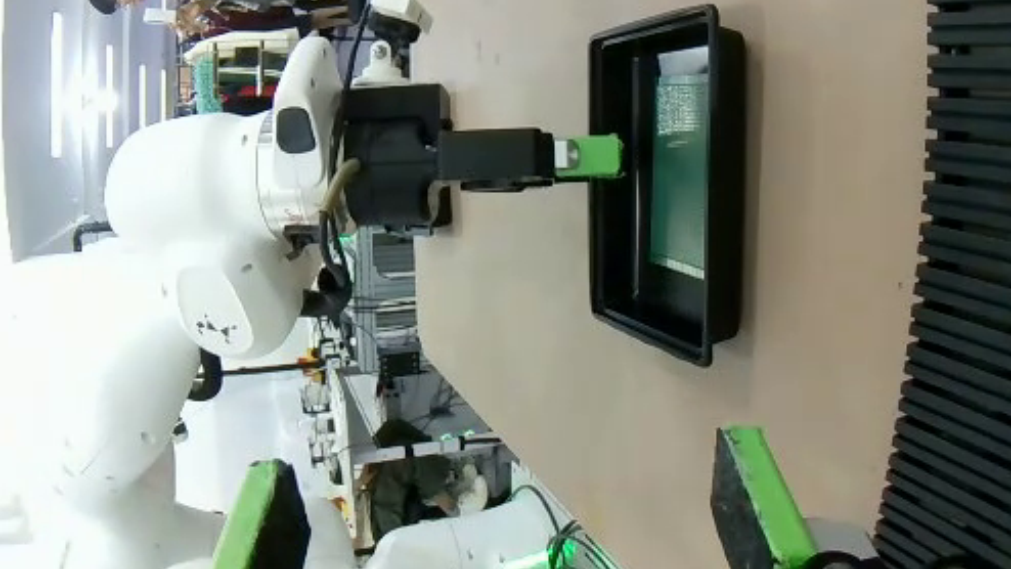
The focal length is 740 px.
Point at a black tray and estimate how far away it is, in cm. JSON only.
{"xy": [670, 70], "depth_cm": 44.6}
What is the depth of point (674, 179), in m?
0.451
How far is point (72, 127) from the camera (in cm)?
465.9
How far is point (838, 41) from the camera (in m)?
0.316
